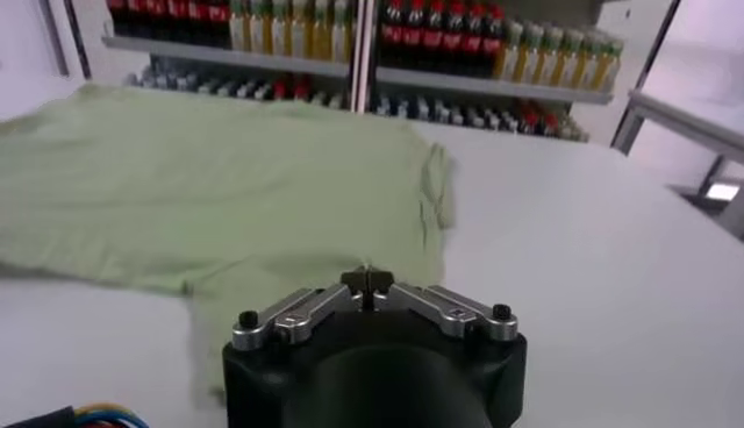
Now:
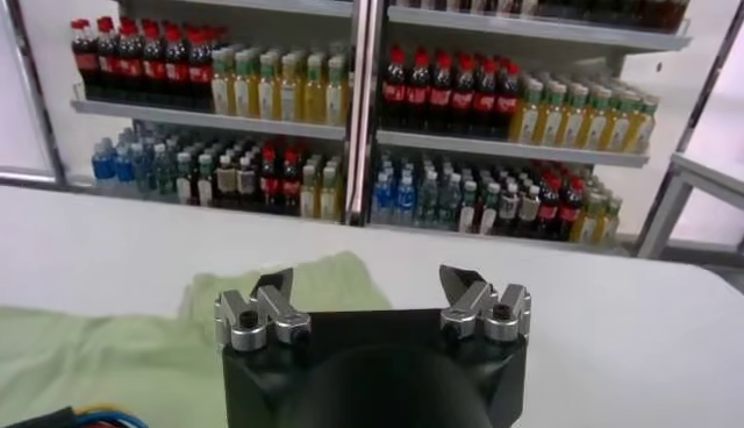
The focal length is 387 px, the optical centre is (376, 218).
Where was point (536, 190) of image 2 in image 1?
[515, 124]
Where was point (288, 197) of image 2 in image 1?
hidden
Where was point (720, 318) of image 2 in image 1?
[604, 167]
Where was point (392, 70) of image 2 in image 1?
[390, 12]
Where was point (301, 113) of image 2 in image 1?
[309, 52]
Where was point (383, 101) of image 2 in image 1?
[382, 41]
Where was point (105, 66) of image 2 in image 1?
[132, 5]
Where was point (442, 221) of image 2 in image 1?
hidden
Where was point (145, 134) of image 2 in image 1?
[166, 71]
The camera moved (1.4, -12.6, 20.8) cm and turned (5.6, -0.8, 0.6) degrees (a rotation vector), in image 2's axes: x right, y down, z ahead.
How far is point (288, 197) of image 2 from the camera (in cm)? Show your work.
In image 1: hidden, so can't triangulate
Depth ≈ 135.0 cm
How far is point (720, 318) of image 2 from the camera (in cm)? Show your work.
In image 1: (604, 167)
Lens distortion: small
Corrected for the turn = (604, 167) rotated by (-5.6, 0.8, -0.6) degrees = (609, 202)
Shift in y = 202 − 318 = -116 px
Pixels from centre = 202 − 218 = -16 px
Depth = (focal length × move down − pixels from centre × move ahead) ÷ shift = (387 × (-12.6) − (-16) × 20.8) ÷ (-116) = (-4876.2 − (-332.8)) ÷ (-116) = -4543.4 ÷ (-116) = 39.2 cm
